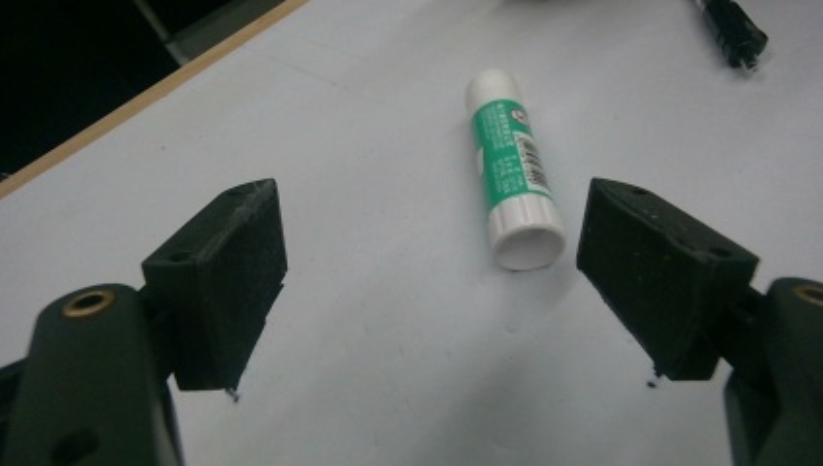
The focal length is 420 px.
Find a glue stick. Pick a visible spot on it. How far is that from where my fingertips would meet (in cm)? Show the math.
Where the fingertips would meet: pixel (430, 215), depth ≈ 10.8 cm
Glue stick: pixel (513, 166), depth ≈ 15.5 cm
Forward = object depth − fingertip depth = 15.5 − 10.8 = 4.7 cm
Right of the fingertips ≈ 3.3 cm
Down from the fingertips ≈ -2.0 cm
Distance = √(forward² + right² + down²) = √(4.7² + 3.3² + (-2.0)²) = 6.1 cm
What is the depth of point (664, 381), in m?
0.121
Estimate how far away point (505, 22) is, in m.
0.271
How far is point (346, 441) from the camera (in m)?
0.136
